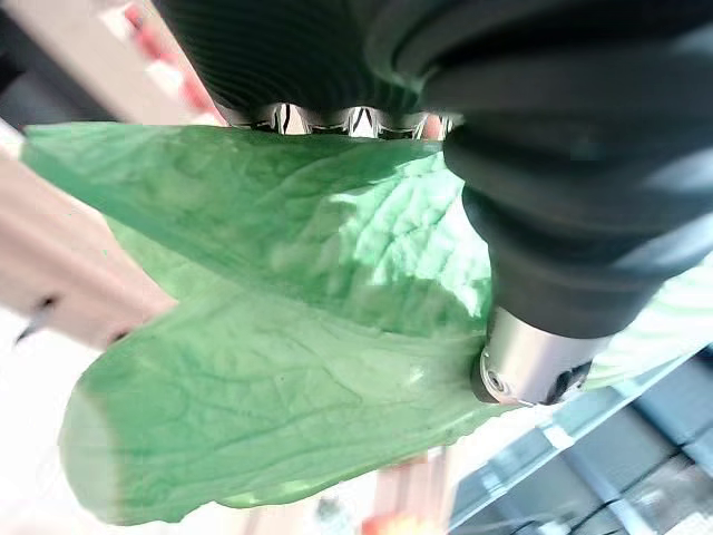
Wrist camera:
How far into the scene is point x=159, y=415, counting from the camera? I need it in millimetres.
Point x=159, y=415 sits about 105 millimetres away.
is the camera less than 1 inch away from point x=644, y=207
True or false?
False.
